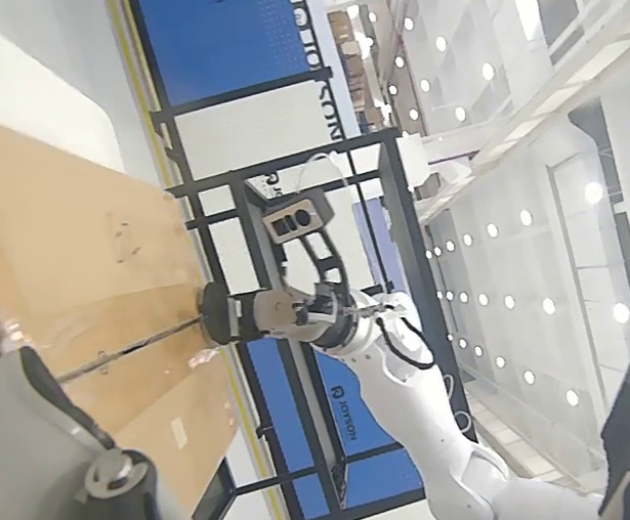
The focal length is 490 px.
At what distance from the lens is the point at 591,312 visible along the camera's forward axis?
16.945ft

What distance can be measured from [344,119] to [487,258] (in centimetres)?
354.0

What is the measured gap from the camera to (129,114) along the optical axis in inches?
119.01

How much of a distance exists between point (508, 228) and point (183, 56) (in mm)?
4326

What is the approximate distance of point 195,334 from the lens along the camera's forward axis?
17.59 inches

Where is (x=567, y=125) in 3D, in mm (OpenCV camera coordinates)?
(2746, -1505, 5226)

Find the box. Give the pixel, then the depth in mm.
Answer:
(27, 265), 237 mm

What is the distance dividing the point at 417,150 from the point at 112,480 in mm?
6009

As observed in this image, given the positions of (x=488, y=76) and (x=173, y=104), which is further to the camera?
(x=488, y=76)

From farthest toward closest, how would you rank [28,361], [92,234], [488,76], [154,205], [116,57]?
[488,76]
[116,57]
[154,205]
[92,234]
[28,361]

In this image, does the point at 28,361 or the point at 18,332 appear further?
the point at 18,332

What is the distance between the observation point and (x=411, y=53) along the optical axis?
5891mm

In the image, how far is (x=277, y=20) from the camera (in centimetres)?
333.6

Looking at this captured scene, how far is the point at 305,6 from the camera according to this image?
3.360m

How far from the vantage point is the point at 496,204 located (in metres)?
6.141

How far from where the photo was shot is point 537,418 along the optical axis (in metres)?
5.836

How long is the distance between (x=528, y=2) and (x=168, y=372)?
5757mm

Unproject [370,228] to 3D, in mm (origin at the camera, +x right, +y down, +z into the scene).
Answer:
(363, -204, 3265)
